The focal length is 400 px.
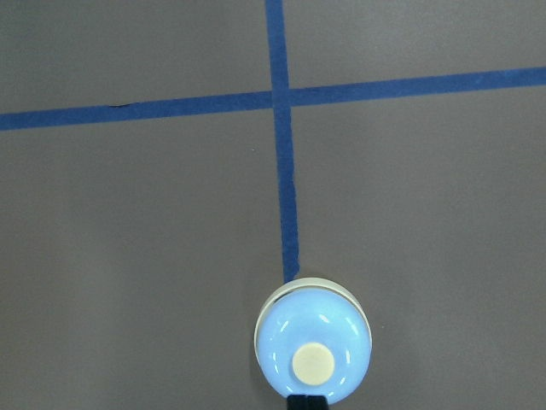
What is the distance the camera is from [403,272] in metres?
0.219

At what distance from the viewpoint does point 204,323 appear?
0.743 ft

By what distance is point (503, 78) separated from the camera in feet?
0.700

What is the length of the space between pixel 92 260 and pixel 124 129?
0.078 meters

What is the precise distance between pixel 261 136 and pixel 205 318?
0.108 meters

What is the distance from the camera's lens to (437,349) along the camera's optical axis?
0.220m

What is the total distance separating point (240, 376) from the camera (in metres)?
0.226

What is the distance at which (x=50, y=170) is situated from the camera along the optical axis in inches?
9.00

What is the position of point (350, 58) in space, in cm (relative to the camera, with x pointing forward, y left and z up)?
(21.7, -4.3, 8.0)

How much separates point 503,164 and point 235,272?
159 mm

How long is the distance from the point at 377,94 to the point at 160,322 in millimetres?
178

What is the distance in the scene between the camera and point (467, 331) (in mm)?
219

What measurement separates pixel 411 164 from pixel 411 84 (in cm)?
4.4

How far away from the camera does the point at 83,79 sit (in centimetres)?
22.6

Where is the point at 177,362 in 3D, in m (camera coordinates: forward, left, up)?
(0.228, 0.054, -0.091)

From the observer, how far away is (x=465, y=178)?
0.216 meters

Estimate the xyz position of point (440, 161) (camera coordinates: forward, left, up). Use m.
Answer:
(0.217, -0.093, 0.024)

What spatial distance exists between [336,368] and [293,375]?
0.021 metres
